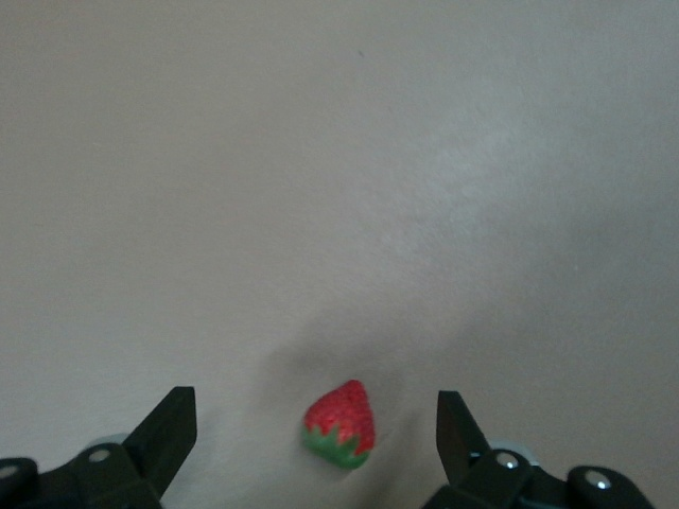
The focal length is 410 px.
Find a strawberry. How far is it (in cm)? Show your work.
Pixel: (337, 429)
Edge pixels: (338, 388), (338, 464)
Size in pixels = 464 − 388 = 76 px
Physical size ≈ 3.2 cm
Distance = focal length × physical size / size in pixels = 410 × 3.2 / 76 = 17.3 cm
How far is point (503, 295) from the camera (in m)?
0.197
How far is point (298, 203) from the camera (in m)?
0.209
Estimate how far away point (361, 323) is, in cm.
19.6
